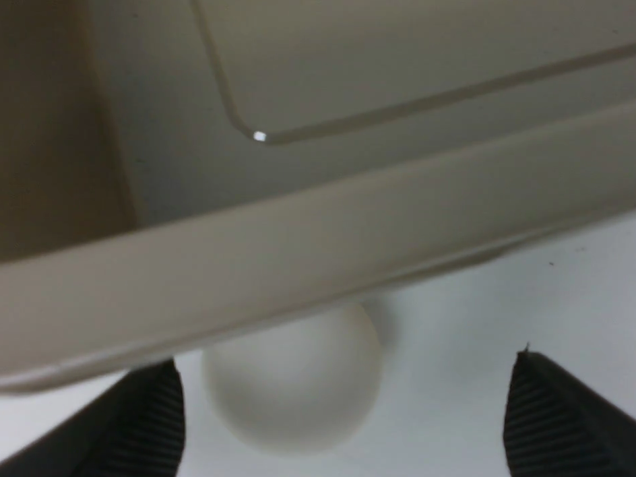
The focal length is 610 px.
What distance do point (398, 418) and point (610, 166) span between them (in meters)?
0.096

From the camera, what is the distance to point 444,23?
0.648ft

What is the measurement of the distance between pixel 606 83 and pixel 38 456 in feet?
0.615

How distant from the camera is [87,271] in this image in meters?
0.073

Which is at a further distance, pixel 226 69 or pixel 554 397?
pixel 226 69

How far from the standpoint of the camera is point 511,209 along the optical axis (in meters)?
0.079

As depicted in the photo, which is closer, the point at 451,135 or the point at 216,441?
the point at 216,441

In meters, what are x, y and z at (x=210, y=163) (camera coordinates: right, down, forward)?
(-0.031, -0.022, 0.176)

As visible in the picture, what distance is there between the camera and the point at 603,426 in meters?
0.086

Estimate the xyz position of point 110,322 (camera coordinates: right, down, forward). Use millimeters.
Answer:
(-24, 10, 71)

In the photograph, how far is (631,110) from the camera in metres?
0.085

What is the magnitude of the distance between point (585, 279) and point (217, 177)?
0.109 m

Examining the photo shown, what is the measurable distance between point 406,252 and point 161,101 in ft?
0.415

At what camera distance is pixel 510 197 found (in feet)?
0.260

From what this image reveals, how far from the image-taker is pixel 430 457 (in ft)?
0.503

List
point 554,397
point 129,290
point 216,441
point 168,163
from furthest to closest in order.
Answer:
1. point 168,163
2. point 216,441
3. point 554,397
4. point 129,290

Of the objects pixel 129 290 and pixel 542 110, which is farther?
pixel 542 110

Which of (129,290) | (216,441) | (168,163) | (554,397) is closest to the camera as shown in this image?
(129,290)

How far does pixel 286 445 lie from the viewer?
0.501 ft

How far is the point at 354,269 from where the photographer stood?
0.075 meters

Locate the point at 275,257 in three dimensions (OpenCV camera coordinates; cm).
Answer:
(-0.5, 0.2, 7.5)

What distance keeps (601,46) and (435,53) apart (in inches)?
2.20

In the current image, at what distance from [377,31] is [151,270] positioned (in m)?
0.146
